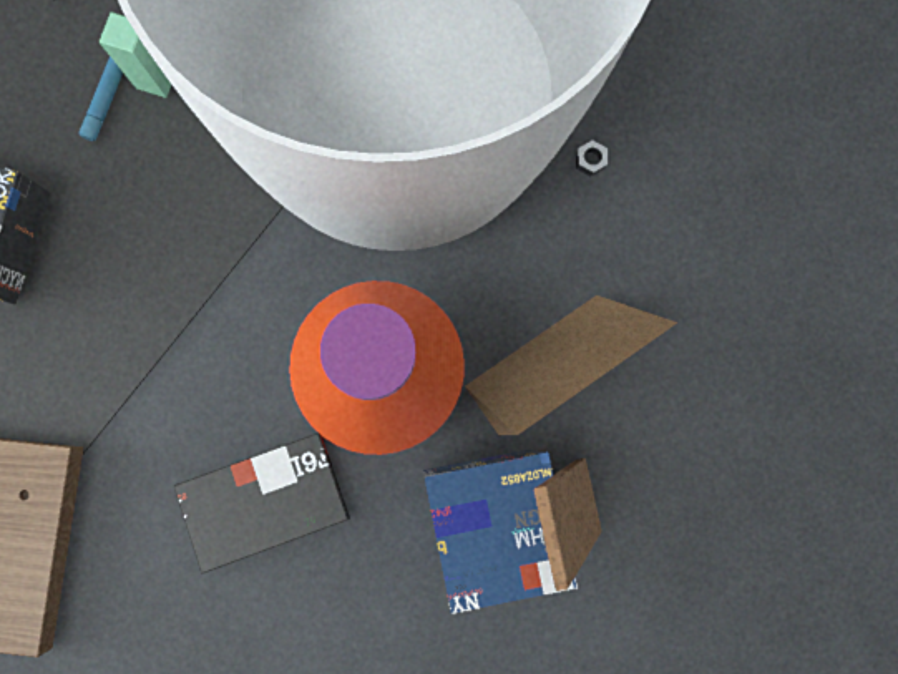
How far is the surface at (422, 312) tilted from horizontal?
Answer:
61 degrees
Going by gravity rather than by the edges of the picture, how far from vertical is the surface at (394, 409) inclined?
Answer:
29 degrees
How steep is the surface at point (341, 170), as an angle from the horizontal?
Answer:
90 degrees
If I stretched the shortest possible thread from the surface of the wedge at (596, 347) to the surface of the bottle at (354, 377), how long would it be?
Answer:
0.008 metres
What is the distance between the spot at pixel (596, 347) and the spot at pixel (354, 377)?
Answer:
0.175 metres
